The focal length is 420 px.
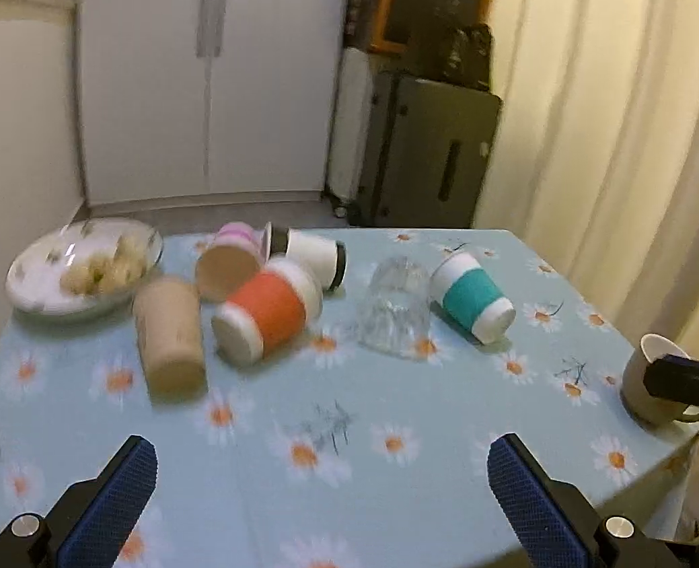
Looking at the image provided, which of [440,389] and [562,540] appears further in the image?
[440,389]

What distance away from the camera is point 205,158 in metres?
1.547

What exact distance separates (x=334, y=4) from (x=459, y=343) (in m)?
1.485

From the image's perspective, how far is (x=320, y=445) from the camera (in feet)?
1.009

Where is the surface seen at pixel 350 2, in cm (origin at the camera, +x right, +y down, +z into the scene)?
(2.0, -111.7, 136.8)

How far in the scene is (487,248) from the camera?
66.4cm

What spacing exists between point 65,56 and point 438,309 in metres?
1.509

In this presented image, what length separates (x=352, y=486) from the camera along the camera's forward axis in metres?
0.280

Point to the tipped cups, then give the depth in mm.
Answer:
[268,312], 361 mm

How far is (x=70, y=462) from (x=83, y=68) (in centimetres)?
152.2

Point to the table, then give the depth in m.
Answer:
(256,521), 0.244 m

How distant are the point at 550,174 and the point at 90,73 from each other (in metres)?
1.631

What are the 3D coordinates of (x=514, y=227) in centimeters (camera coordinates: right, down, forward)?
(56.6, -20.0, 133.9)

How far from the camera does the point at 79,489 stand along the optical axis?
68 mm

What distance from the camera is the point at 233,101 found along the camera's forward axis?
1.458 metres

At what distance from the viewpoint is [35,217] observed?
0.959m

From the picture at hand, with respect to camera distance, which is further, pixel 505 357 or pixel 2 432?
pixel 505 357

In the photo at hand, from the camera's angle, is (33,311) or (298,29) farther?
(298,29)

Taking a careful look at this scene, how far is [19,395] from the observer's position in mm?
280
